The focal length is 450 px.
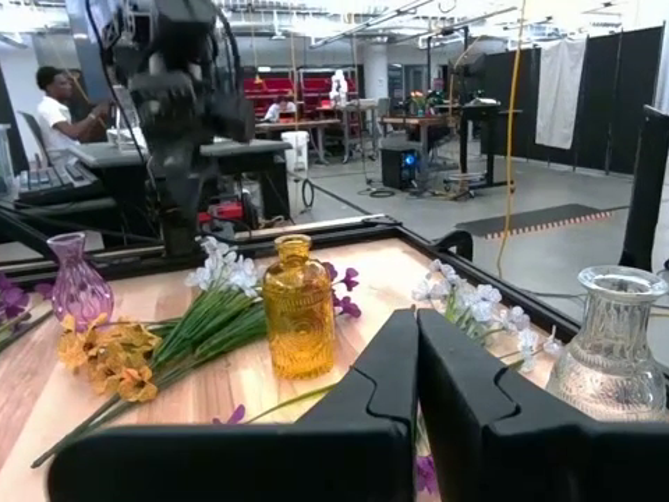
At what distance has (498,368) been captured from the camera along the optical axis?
7.1cm

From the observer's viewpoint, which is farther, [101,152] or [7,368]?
[101,152]

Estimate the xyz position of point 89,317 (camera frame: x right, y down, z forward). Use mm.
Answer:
(-279, 76, 538)

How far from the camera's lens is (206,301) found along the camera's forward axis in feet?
1.75

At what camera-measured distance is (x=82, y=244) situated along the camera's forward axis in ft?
1.73

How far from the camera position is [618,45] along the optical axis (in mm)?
4793

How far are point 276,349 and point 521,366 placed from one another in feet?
0.76

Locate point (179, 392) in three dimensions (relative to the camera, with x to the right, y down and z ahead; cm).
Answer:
(-13.9, 12.7, 41.6)

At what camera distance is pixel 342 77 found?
216.18 inches

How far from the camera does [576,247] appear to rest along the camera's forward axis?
332.6 centimetres

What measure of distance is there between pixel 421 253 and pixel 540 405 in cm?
69.5

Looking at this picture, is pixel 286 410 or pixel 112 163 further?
pixel 112 163

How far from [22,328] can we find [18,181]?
0.72 m

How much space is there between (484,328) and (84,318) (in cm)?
44.7

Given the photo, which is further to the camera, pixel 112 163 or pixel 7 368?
pixel 112 163

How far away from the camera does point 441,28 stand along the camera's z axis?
5285mm

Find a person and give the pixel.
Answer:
[60, 105]

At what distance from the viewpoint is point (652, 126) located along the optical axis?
7.466 feet
